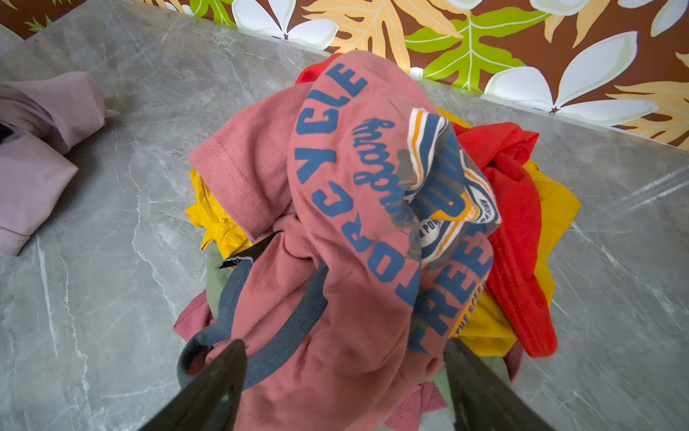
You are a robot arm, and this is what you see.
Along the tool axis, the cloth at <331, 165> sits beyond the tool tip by 6.5 cm.
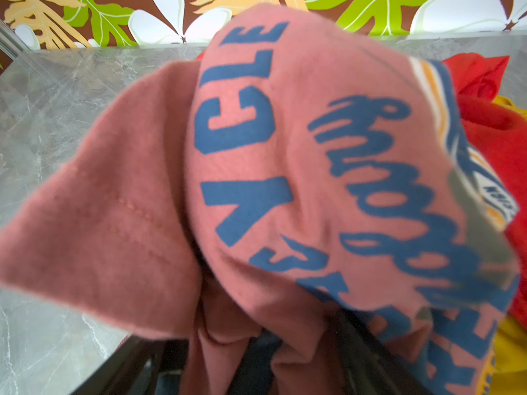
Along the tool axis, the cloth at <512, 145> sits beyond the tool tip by 6.7 cm.
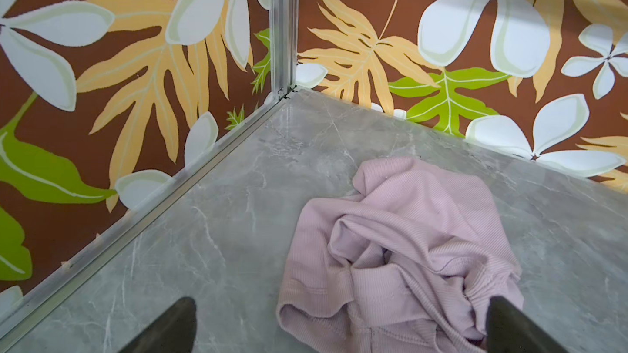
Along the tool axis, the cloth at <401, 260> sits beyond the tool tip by 12.7 cm.
